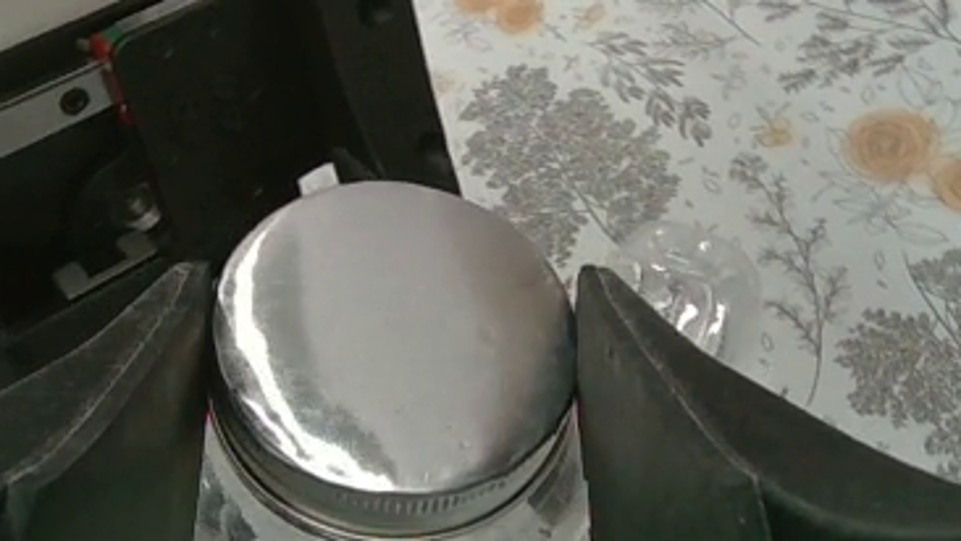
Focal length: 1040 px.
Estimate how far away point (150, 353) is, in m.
0.108
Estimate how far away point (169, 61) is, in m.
0.201
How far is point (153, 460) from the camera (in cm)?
10.6
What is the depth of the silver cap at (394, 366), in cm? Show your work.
Actual span ≈ 5.1 cm
Edges: (389, 535), (400, 186)
Apparent span = √((400 - 389)² + (535 - 186)²) = 349 px
Distance from the camera = focal length × actual span / apparent span = 1040 × 5.1 / 349 = 15.2 cm
